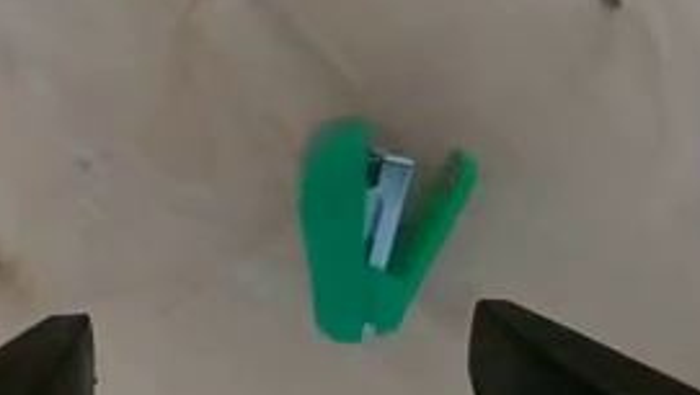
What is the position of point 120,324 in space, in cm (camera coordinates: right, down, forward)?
(-4.9, 2.7, 17.5)

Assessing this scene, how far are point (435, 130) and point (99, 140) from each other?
65 mm

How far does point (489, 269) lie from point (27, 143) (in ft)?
0.31

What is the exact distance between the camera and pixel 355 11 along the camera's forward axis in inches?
6.07

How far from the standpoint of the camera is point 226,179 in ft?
0.54

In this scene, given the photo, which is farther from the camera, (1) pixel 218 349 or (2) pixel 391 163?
(1) pixel 218 349

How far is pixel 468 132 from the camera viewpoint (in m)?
0.16

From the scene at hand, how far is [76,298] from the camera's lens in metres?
0.17

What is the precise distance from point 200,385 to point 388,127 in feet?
0.23

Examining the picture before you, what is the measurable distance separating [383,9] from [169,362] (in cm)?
8.6

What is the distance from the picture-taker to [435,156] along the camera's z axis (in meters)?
0.16

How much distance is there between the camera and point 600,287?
170 millimetres

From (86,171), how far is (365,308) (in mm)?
62

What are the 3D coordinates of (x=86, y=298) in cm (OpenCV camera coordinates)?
(-5.6, 2.2, 17.3)

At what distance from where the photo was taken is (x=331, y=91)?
0.16 m

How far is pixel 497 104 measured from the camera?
159mm

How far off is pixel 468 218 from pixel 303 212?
0.110ft

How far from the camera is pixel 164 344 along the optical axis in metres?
0.18

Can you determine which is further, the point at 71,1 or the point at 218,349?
the point at 218,349

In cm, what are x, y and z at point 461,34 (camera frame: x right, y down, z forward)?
(1.9, -2.9, 15.5)
